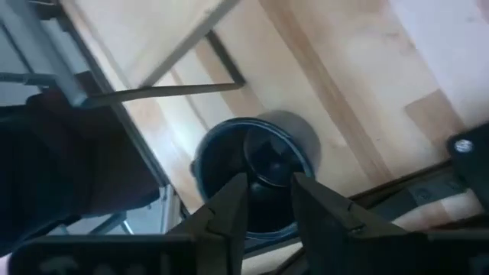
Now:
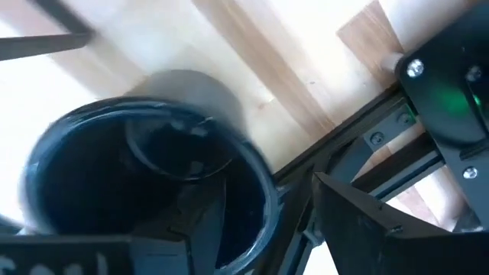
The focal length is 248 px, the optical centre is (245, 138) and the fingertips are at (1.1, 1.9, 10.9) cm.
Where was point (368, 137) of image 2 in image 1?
[414, 191]
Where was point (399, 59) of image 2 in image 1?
[449, 135]
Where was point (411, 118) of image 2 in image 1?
[458, 186]
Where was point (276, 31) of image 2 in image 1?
[356, 100]
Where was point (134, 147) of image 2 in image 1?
[245, 150]
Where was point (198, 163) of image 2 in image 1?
[279, 174]
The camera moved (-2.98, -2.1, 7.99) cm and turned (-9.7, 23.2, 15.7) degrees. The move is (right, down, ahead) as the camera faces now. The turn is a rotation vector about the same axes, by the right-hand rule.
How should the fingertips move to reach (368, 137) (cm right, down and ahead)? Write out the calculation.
In image 1: (414, 191)
Lens distortion: small
Corrected for the turn = (414, 191) rotated by (9.7, -23.2, -15.7) degrees = (295, 116)
Shift in x = 295 − 368 = -73 px
Pixels from centre = 295 − 245 = 50 px
Depth = (focal length × move right − pixels from centre × move ahead) / shift = (248 × (-2.98) − 50 × 7.99) / (-73) = (-739.04 − 399.5) / (-73) = -1138.54 / (-73) = 15.6 cm
Right of the camera = (x − centre x) × depth / focal length = (368 − 245) × 15.6 / 248 = 7.7 cm
Down from the camera = (y − centre y) × depth / focal length = (137 − 138) × 15.6 / 248 = -0.1 cm
From the fingertips = (right, down, depth) − fingertips = (7.7, -0.1, 15.6) − (1.1, 1.9, 10.9) = (6.6, -2.0, 4.7) cm
Between the fingers? no
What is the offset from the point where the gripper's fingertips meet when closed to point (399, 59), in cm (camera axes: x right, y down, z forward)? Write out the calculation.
In image 1: (449, 135)
Lens distortion: small
Corrected for the turn = (449, 135) rotated by (9.7, -23.2, -15.7) degrees = (310, 63)
Shift in x = 310 − 399 = -89 px
Pixels from centre = 310 − 245 = 65 px
Depth = (focal length × move right − pixels from centre × move ahead) / shift = (248 × (-2.98) − 65 × 7.99) / (-89) = (-739.04 − 519.35) / (-89) = -1258.39 / (-89) = 14.1 cm
Right of the camera = (x − centre x) × depth / focal length = (399 − 245) × 14.1 / 248 = 8.8 cm
Down from the camera = (y − centre y) × depth / focal length = (59 − 138) × 14.1 / 248 = -4.5 cm
From the fingertips = (right, down, depth) − fingertips = (8.8, -4.5, 14.1) − (1.1, 1.9, 10.9) = (7.7, -6.4, 3.2) cm
Between the fingers? no
